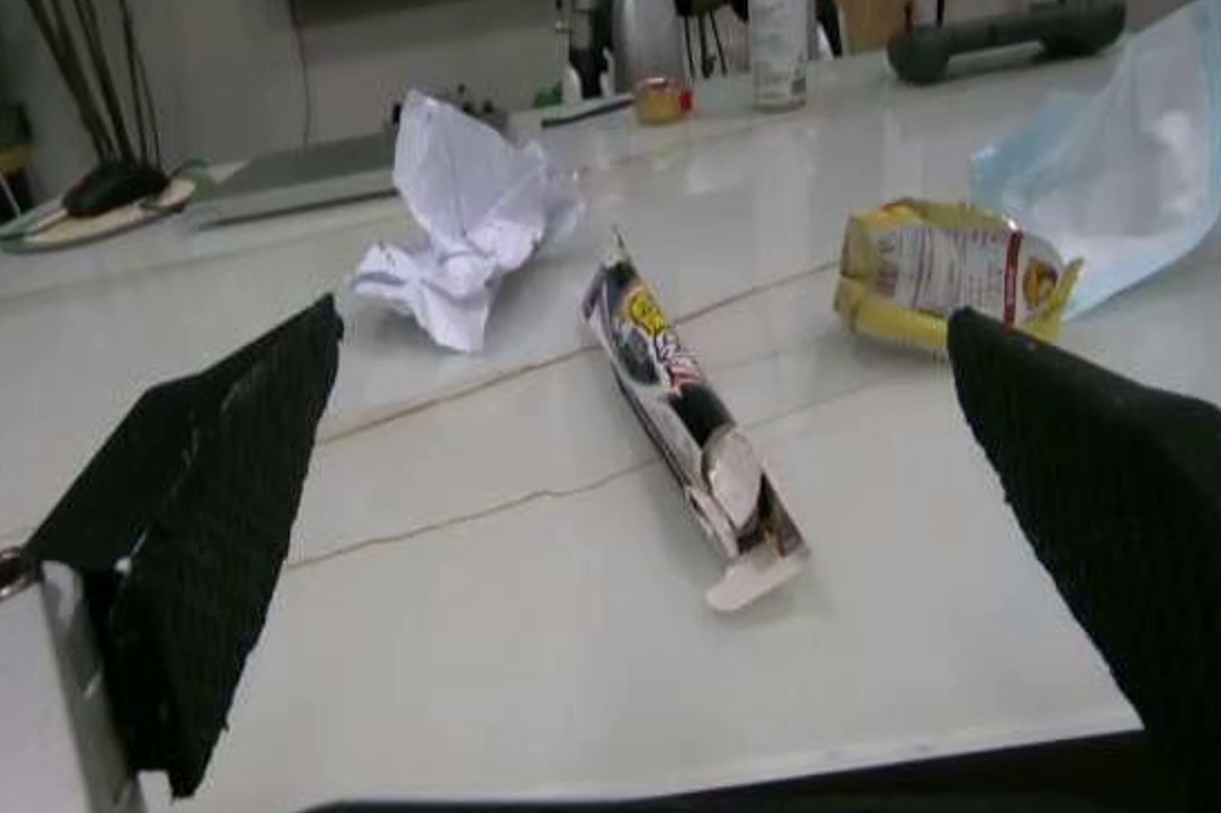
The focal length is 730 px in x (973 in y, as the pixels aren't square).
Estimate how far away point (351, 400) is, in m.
0.367
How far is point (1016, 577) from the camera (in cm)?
21.6
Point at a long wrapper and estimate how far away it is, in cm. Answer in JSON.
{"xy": [679, 405], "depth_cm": 26.3}
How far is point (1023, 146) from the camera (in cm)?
38.4
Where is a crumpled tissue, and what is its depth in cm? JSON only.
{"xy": [460, 215], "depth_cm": 47.0}
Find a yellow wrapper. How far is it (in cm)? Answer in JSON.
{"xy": [947, 264], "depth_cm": 30.2}
